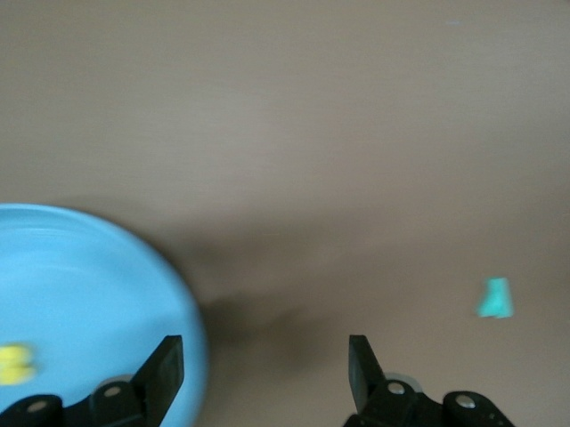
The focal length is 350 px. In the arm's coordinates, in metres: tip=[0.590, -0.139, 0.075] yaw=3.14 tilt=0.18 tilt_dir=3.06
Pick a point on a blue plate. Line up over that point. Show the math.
Blue plate: at (90, 297)
Going straight down, the gripper lands at: (251, 292)
Gap right in the image ≈ -0.104 m
Gap up in the image ≈ 0.008 m
Image right, in the arm's axes = (cos(yaw), sin(yaw)) = (cos(3.14), sin(3.14)) = (-1.000, 0.002)
Image up, in the arm's axes = (-sin(yaw), cos(yaw)) = (-0.002, -1.000)
Move = gap right × image right + gap up × image up = -0.104 × (-1.000, 0.002) + 0.008 × (-0.002, -1.000) = (0.104, -0.008) m
Target = tip + move = (0.590, -0.139) + (0.104, -0.008) = (0.694, -0.147) m
Length of the move = √(0.104² + (-0.008)²) = 0.104 m
Lined up before the move (within 0.02 m)? 0.104 ≥ 0.02, so no
